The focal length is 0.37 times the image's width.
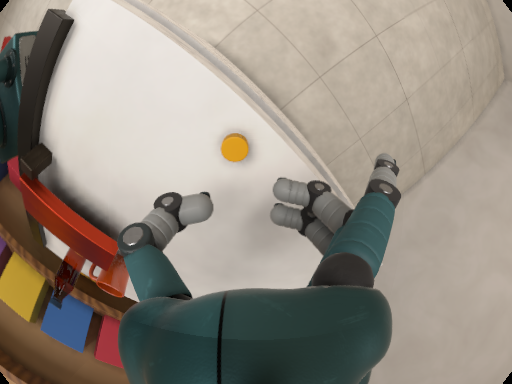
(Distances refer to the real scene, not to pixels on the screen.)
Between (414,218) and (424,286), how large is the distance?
0.60 metres

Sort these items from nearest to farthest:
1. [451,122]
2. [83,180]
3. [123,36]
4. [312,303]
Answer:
1. [312,303]
2. [123,36]
3. [83,180]
4. [451,122]

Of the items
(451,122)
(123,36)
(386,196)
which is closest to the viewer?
(386,196)

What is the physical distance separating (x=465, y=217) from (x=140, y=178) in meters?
1.93

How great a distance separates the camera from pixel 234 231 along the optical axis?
10.62 inches

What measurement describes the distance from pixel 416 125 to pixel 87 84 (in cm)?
172.7

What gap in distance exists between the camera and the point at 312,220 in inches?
4.81

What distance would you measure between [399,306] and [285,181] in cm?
158.5

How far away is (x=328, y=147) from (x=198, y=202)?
116.6cm

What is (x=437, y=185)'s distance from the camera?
45.19 inches

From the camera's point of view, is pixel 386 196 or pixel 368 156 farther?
pixel 368 156

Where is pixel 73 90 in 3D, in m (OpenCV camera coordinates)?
(-0.215, -0.120, 0.123)

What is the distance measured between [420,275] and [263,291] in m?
1.65

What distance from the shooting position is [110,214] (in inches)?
9.37

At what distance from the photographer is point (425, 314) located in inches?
28.85

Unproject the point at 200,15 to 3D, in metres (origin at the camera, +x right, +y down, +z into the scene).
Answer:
(-0.279, -0.886, 0.620)

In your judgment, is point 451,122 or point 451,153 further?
point 451,153

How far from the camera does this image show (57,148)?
0.521 feet

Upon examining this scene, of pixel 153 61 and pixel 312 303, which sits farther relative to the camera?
pixel 153 61

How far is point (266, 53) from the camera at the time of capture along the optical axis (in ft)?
2.56

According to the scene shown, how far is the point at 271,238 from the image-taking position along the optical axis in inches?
11.21

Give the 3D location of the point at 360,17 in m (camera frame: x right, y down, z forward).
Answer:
(0.589, -0.983, 0.613)

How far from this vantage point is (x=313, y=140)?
109.5cm
